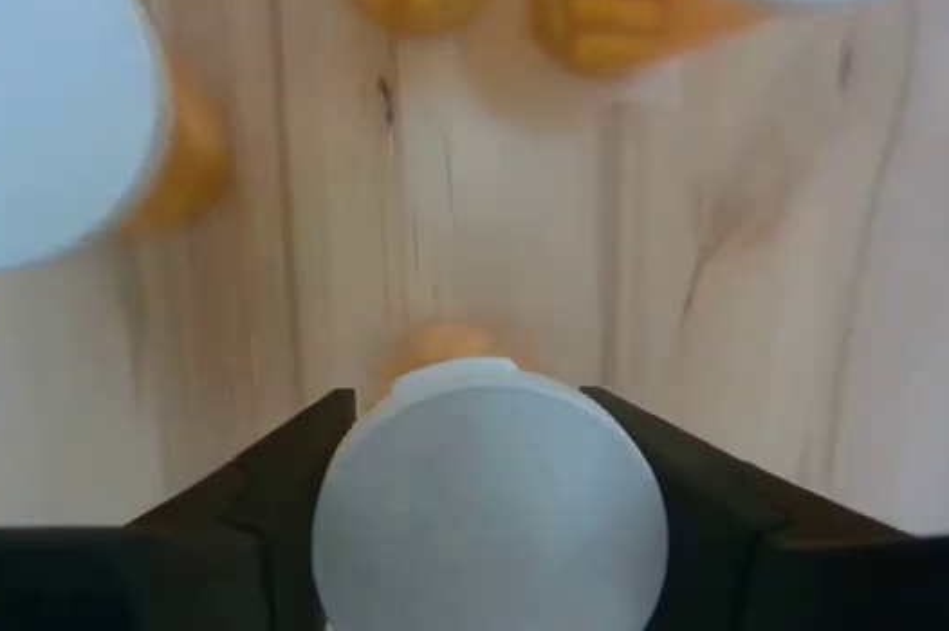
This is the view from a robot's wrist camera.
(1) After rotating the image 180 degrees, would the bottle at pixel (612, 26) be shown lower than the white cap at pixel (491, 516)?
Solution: yes
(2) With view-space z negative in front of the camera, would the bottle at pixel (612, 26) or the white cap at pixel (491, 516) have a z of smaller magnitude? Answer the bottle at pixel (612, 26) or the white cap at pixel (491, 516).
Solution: the white cap
